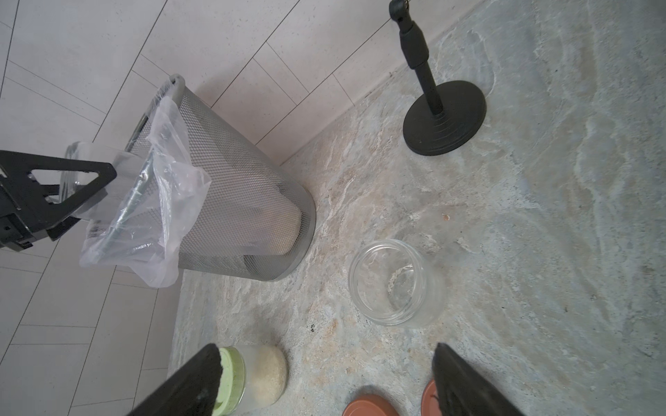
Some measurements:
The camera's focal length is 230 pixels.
Q: Determine the axial distance between the fingertips and the pale green lid seen at x=232, y=382.
a. 5.9 cm
b. 8.6 cm
c. 18.4 cm
d. 12.5 cm
A: d
Q: Determine the axial distance between the fingertips and the grey bin seen at x=248, y=239.
a. 26.4 cm
b. 18.4 cm
A: a
Q: Determine the axial distance between the fingertips and the smooth rust-red round lid seen at x=364, y=403.
a. 47.3 cm
b. 10.2 cm
c. 22.0 cm
d. 4.7 cm
A: b
